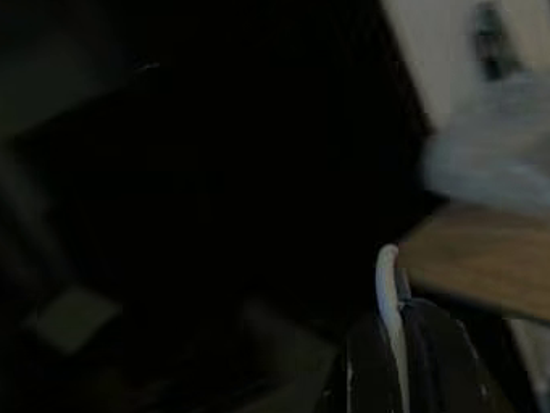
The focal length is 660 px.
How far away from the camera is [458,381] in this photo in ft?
0.259

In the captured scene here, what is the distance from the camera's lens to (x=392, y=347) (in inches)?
3.52

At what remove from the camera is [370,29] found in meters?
0.974

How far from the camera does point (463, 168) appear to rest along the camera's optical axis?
1.875 feet

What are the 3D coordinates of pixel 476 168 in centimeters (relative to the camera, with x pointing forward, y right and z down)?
(56.4, 17.8, -3.4)

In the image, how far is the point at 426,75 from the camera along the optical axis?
990mm

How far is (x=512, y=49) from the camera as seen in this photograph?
104.9cm

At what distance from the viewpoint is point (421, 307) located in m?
0.096

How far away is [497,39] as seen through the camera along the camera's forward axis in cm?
104.1

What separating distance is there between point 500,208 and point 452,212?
58 mm

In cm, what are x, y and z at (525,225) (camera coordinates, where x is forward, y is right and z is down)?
(53.4, 21.1, 1.5)

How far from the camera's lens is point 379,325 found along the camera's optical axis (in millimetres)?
94

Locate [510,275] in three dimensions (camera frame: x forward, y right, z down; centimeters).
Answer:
(48.2, 18.0, 5.2)
